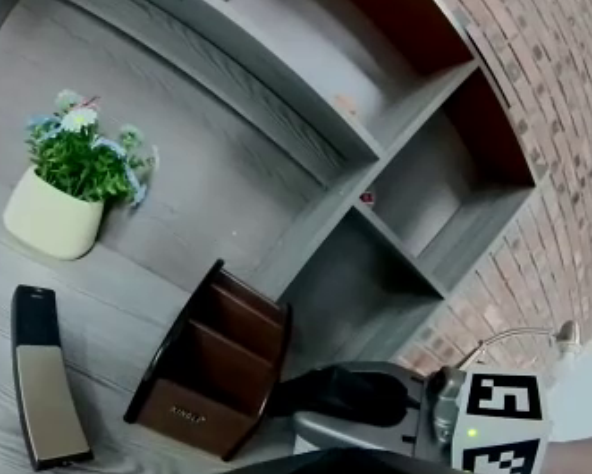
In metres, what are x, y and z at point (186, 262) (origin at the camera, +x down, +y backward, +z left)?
(0.035, -0.442, 0.179)

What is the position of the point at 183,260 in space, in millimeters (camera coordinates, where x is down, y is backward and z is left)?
(32, -441, 184)

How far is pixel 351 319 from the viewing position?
53.2cm

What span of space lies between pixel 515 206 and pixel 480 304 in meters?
0.344

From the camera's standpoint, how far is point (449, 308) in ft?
1.970

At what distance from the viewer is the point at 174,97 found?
1.268 ft

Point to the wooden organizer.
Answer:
(210, 385)

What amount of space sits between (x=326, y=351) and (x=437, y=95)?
19.65 inches

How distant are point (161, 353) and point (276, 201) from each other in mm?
311

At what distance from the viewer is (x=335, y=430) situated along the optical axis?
0.511 ft

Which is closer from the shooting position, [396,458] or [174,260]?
[396,458]

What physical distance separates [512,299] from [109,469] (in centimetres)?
94.5

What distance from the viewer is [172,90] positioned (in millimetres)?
383

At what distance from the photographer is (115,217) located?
40.4 centimetres

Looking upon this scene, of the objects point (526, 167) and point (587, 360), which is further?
point (587, 360)

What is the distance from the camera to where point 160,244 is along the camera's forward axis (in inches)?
16.87

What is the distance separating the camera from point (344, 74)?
1.394ft

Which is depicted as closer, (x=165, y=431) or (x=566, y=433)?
(x=165, y=431)
